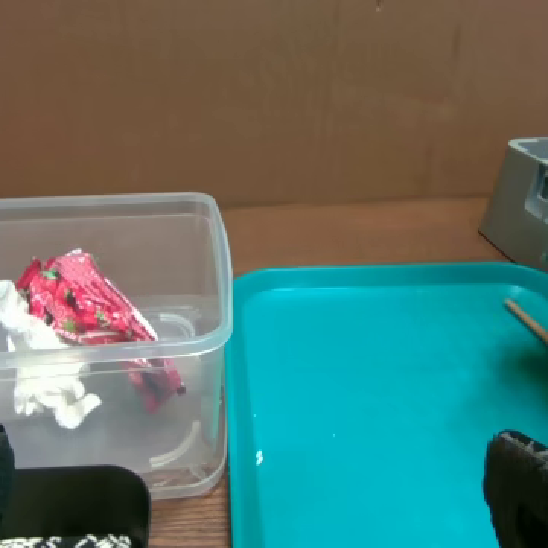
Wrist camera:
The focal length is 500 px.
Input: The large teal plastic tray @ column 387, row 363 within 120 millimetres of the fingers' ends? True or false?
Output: false
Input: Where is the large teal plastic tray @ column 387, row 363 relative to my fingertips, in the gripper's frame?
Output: 99 millimetres right, 144 millimetres down, 225 millimetres forward
